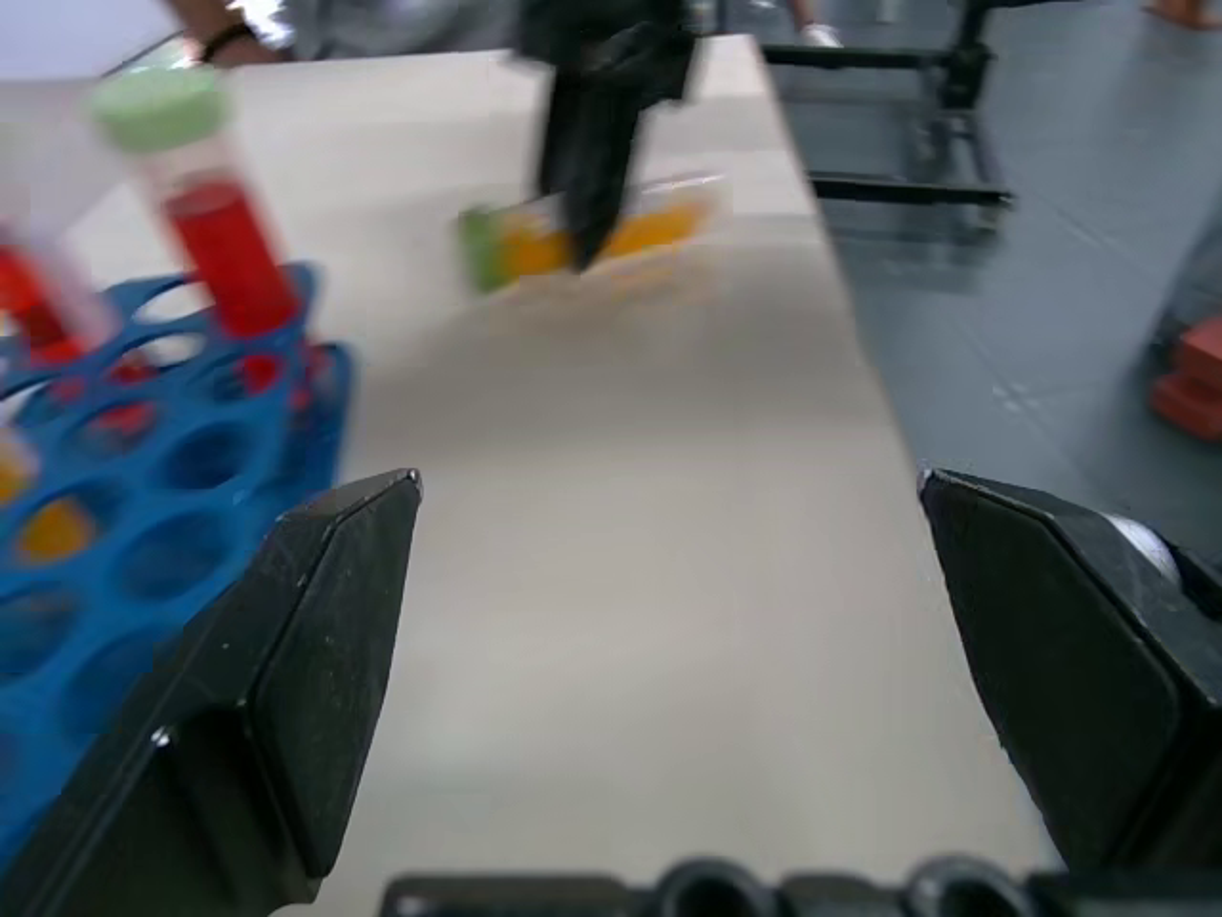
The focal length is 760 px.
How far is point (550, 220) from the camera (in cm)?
28.8
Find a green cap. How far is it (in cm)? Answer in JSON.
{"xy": [149, 109], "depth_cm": 19.4}
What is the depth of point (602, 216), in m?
0.271
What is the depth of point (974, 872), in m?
0.053
